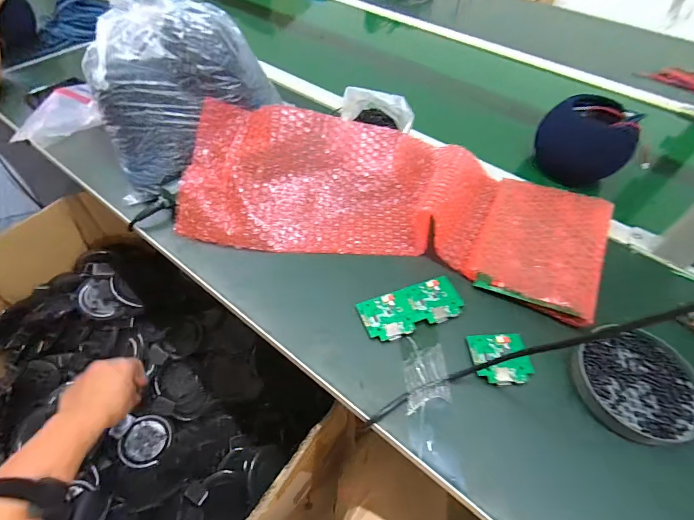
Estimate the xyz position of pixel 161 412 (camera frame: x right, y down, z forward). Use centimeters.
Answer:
(-33.9, 27.9, 65.4)

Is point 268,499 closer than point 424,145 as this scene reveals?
Yes

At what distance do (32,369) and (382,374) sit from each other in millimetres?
620

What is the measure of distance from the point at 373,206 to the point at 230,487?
0.538 m

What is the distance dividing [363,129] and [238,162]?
0.177 metres

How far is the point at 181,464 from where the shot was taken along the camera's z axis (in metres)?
0.631

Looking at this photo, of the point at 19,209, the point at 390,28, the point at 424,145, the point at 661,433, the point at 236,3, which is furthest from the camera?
the point at 236,3

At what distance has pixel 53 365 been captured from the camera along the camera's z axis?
619 mm

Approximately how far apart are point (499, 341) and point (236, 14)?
58.14 inches

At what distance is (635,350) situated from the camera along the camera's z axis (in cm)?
37.8

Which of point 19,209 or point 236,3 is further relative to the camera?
point 236,3

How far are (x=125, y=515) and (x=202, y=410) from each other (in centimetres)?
17.9

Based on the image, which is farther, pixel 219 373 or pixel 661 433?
pixel 219 373

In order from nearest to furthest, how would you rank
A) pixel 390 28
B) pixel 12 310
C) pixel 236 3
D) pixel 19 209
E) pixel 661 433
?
pixel 661 433, pixel 12 310, pixel 19 209, pixel 390 28, pixel 236 3

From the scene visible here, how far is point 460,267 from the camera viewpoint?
17.37 inches

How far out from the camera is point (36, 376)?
60.6cm

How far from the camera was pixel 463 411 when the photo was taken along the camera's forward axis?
356mm

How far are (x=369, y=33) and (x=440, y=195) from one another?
103.8 centimetres

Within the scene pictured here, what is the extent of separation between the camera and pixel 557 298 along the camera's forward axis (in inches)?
15.81

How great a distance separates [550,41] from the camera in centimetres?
108.2

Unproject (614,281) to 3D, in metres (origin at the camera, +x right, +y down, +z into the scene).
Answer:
(0.383, 0.031, 0.511)

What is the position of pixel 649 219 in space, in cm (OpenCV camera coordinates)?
(75.7, -10.1, 89.6)

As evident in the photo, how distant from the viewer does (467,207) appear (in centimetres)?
50.5
